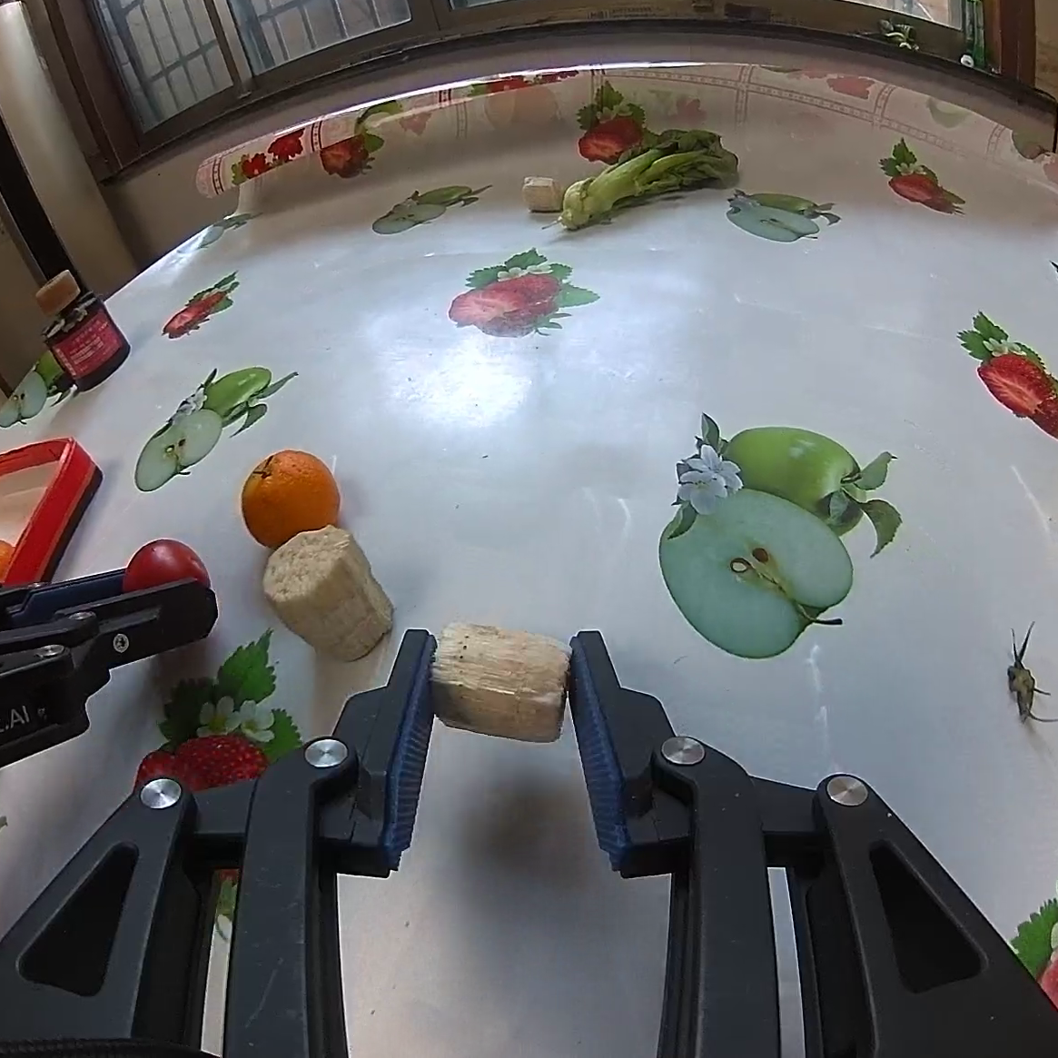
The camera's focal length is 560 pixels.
Rotate the picture 90 degrees clockwise: which edge, top or bottom, is the tomato seen at 163,559 now closer to? top
Counting objects from the left edge of the photo, would the tomato seen at 163,559 be counted before the green fruit seen at 758,568? yes
To slide the beige block seen at 496,682 away from the green fruit seen at 758,568, which way do I push it, right or left, from the camera's view? left
